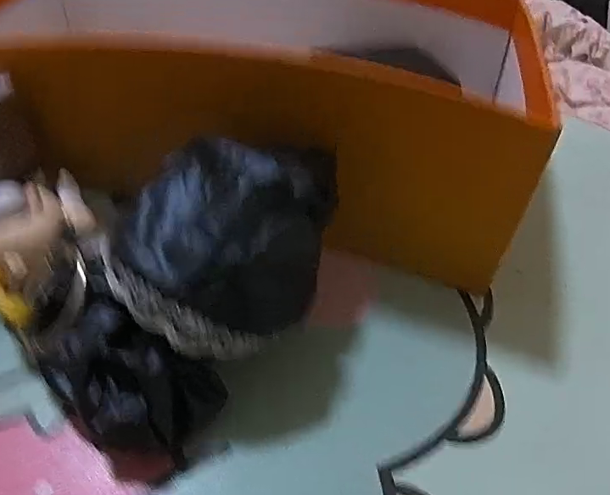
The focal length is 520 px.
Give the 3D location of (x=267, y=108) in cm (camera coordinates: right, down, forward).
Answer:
(-0.9, -3.8, 13.9)

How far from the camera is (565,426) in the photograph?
13.9 cm

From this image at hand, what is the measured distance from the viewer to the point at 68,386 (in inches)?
4.26

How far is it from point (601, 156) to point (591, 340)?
0.142m

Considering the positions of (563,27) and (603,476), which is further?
(563,27)

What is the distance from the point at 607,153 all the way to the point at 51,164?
28.1cm

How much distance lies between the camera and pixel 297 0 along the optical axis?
9.19 inches

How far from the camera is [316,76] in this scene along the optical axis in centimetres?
12.8

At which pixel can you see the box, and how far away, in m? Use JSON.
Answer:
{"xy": [256, 108], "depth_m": 0.140}

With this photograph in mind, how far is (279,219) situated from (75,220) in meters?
0.067

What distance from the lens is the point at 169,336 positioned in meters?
0.111

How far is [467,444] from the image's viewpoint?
13.1 centimetres

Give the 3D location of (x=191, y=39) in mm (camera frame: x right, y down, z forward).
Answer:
(-54, -114, 261)

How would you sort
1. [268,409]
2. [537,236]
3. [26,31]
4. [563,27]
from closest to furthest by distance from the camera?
[268,409]
[537,236]
[26,31]
[563,27]

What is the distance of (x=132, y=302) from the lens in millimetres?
111

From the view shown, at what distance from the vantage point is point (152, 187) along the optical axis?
122mm

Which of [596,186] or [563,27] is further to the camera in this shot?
[563,27]

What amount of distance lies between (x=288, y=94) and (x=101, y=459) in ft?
0.349
